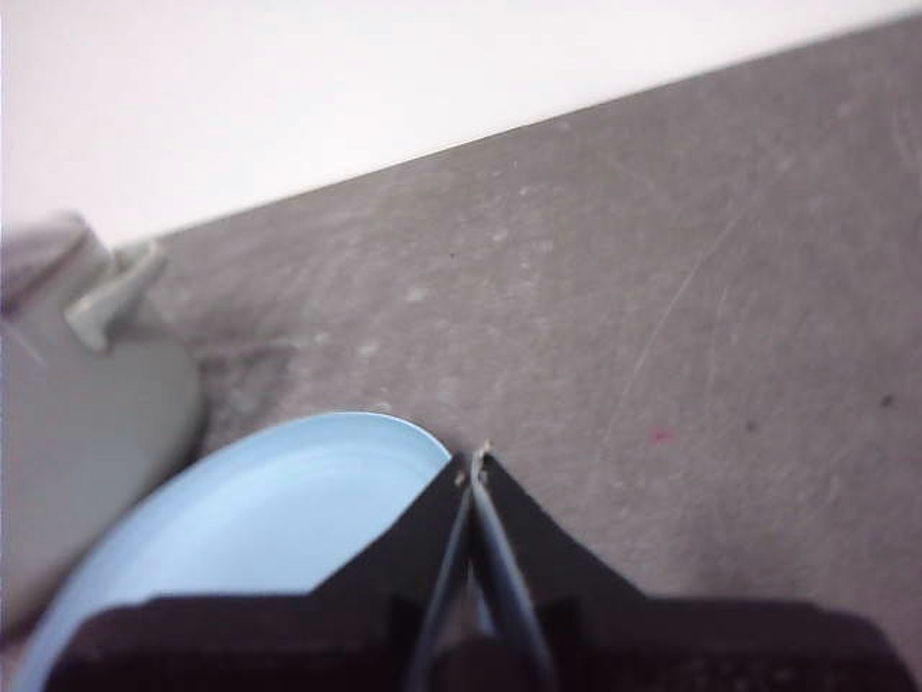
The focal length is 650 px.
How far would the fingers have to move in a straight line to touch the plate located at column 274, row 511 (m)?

0.227 m

